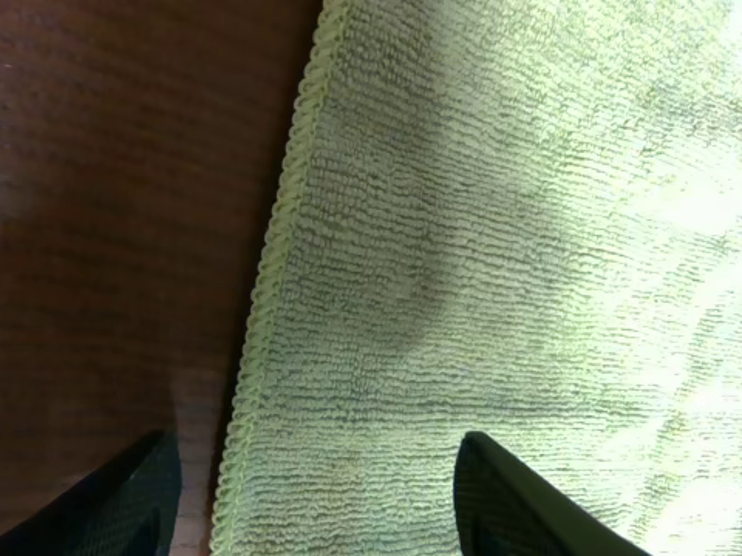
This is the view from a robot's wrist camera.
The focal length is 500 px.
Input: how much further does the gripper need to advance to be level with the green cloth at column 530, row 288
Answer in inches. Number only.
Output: 2.0
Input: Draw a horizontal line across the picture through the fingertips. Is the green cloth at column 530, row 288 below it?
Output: no
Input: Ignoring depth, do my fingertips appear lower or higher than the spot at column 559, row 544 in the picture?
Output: higher
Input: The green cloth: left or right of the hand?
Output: right
